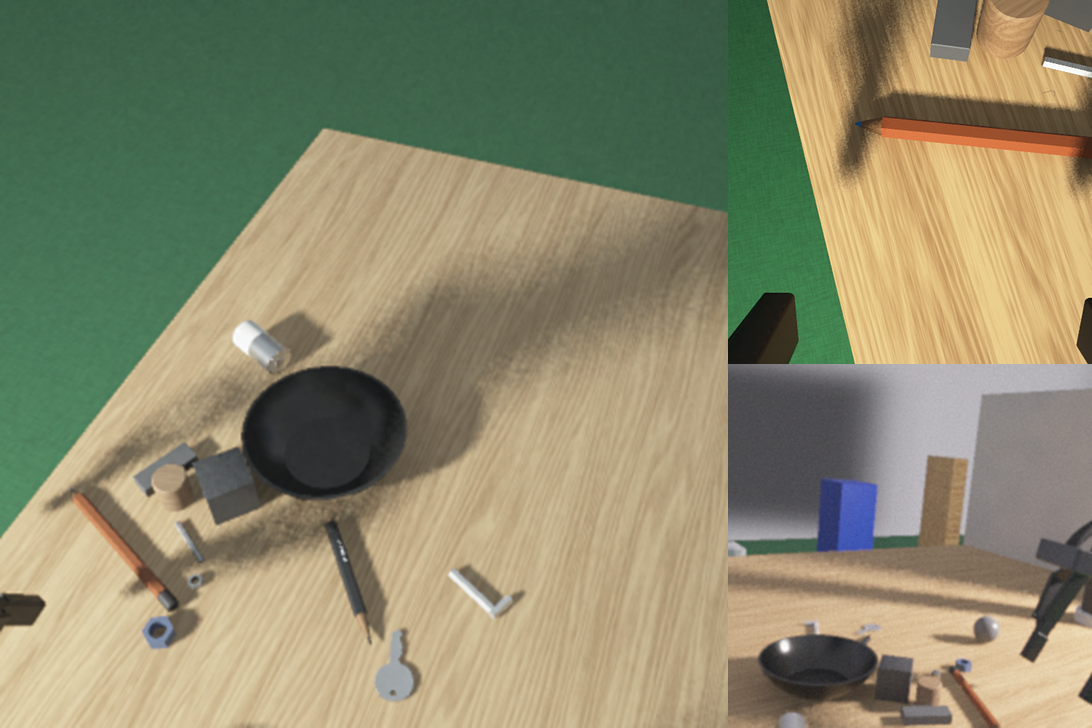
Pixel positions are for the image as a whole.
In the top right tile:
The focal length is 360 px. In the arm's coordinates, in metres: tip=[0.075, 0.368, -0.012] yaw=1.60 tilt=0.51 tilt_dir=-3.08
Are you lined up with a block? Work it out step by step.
Block: at (953, 29)
Where the gripper would land: (933, 307)
Gap right in the picture ≈ 0.009 m
Gap up in the picture ≈ 0.127 m
Picture right, in the arm's axes = (cos(yaw), sin(yaw)) = (cos(1.60), sin(1.60)) = (-0.029, 1.000)
Picture up, in the arm's axes = (-sin(yaw), cos(yaw)) = (-1.000, -0.029)
Move = gap right × picture right + gap up × picture up = 0.009 × (-0.029, 1.000) + 0.127 × (-1.000, -0.029) = (-0.127, 0.005) m
New position = tip + move = (0.075, 0.368) + (-0.127, 0.005) = (-0.052, 0.373) m
Distance to move = √((-0.127)² + 0.005²) = 0.127 m
Lined up (within 0.02 m)? 0.127 ≥ 0.02, so no
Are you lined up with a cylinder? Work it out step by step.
Cylinder: at (1008, 25)
Where the gripper would land: (933, 307)
Gap right in the picture ≈ 0.030 m
Gap up in the picture ≈ 0.118 m
Picture right, in the arm's axes = (cos(yaw), sin(yaw)) = (cos(1.60), sin(1.60)) = (-0.029, 1.000)
Picture up, in the arm's axes = (-sin(yaw), cos(yaw)) = (-1.000, -0.029)
Move = gap right × picture right + gap up × picture up = 0.030 × (-0.029, 1.000) + 0.118 × (-1.000, -0.029) = (-0.119, 0.027) m
New position = tip + move = (0.075, 0.368) + (-0.119, 0.027) = (-0.044, 0.395) m
Distance to move = √((-0.119)² + 0.027²) = 0.122 m
Lined up (within 0.02 m)? 0.122 ≥ 0.02, so no
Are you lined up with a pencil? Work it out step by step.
Pencil: at (1022, 140)
Where the gripper would land: (933, 307)
Gap right in the picture ≈ 0.038 m
Gap up in the picture ≈ 0.073 m
Picture right, in the arm's axes = (cos(yaw), sin(yaw)) = (cos(1.60), sin(1.60)) = (-0.029, 1.000)
Picture up, in the arm's axes = (-sin(yaw), cos(yaw)) = (-1.000, -0.029)
Move = gap right × picture right + gap up × picture up = 0.038 × (-0.029, 1.000) + 0.073 × (-1.000, -0.029) = (-0.074, 0.036) m
New position = tip + move = (0.075, 0.368) + (-0.074, 0.036) = (0.001, 0.404) m
Distance to move = √((-0.074)² + 0.036²) = 0.082 m
Lined up (within 0.02 m)? 0.082 ≥ 0.02, so no
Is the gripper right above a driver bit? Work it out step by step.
Driver bit: at (1085, 72)
Where the gripper would land: (933, 307)
Gap right in the picture ≈ 0.072 m
Gap up in the picture ≈ 0.109 m
Picture right, in the arm's axes = (cos(yaw), sin(yaw)) = (cos(1.60), sin(1.60)) = (-0.029, 1.000)
Picture up, in the arm's axes = (-sin(yaw), cos(yaw)) = (-1.000, -0.029)
Move = gap right × picture right + gap up × picture up = 0.072 × (-0.029, 1.000) + 0.109 × (-1.000, -0.029) = (-0.111, 0.069) m
New position = tip + move = (0.075, 0.368) + (-0.111, 0.069) = (-0.036, 0.437) m
Distance to move = √((-0.111)² + 0.069²) = 0.131 m
Lined up (within 0.02 m)? 0.131 ≥ 0.02, so no
